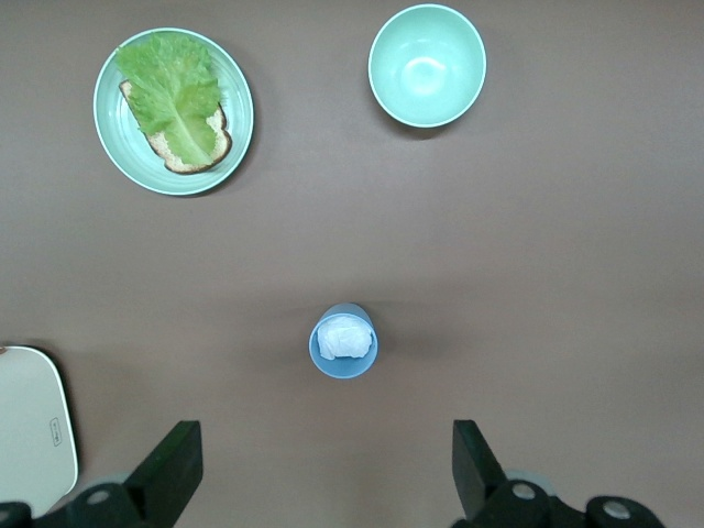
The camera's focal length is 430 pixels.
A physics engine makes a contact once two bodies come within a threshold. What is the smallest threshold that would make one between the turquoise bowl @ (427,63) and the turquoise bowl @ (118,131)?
15 cm

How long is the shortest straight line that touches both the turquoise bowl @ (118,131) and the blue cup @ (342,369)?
21 cm

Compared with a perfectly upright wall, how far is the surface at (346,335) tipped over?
76°

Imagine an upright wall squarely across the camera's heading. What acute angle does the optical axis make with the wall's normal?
81°

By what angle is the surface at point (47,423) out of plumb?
1°

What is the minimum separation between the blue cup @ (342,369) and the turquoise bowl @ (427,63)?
23 cm

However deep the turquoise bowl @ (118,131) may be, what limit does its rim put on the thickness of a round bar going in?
18 cm

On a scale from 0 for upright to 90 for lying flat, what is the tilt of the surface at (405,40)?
59°

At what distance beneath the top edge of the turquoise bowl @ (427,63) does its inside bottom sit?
4 cm

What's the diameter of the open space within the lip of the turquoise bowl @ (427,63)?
13 cm

